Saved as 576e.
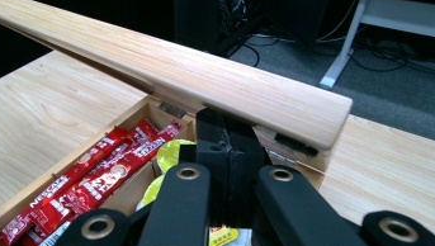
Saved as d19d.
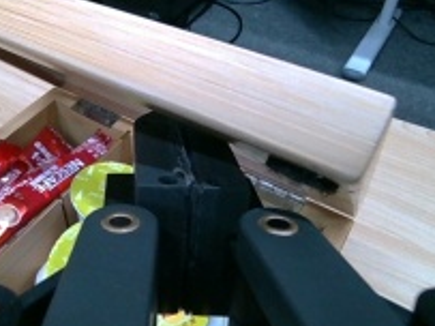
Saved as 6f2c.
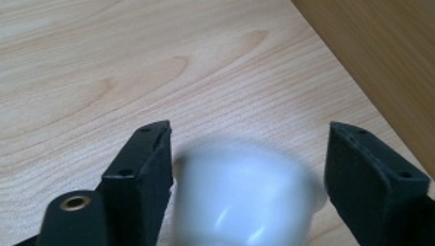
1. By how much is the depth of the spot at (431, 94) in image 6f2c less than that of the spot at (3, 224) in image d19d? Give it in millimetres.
116 mm
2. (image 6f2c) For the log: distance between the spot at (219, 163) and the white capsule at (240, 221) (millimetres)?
approx. 15 mm
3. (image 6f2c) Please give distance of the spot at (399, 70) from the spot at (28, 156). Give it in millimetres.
approx. 172 mm
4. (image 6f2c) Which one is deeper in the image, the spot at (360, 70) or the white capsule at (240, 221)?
the spot at (360, 70)
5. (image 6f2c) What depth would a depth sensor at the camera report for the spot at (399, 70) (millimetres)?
approx. 142 mm
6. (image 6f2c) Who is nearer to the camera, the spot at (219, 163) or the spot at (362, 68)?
the spot at (219, 163)
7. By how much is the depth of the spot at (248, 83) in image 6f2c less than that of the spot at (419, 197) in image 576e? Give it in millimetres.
166 mm
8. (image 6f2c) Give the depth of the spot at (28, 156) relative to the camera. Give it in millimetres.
approx. 142 mm
